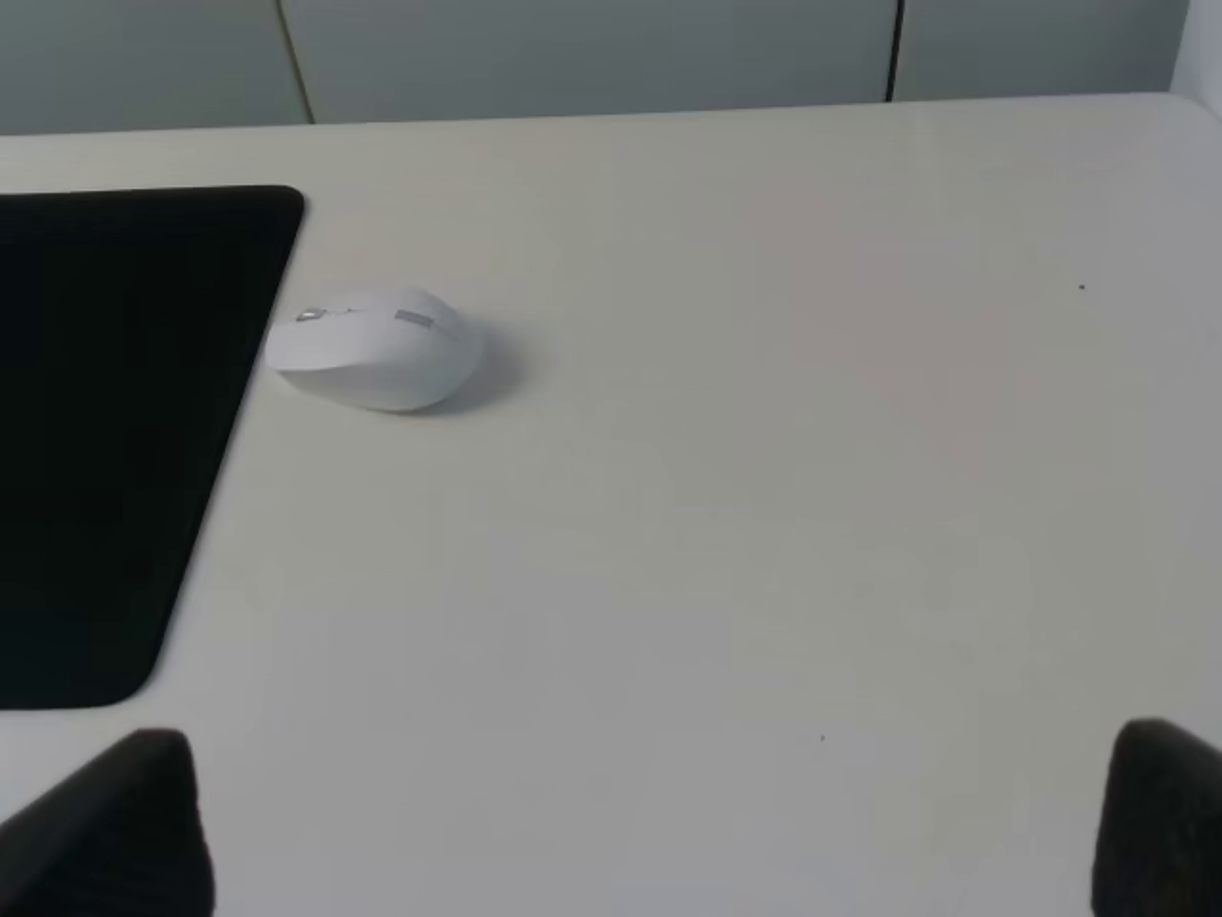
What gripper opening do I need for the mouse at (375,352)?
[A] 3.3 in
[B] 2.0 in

B

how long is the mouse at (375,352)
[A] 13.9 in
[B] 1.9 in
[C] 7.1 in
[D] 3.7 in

D

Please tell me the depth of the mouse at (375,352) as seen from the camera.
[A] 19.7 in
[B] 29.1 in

A

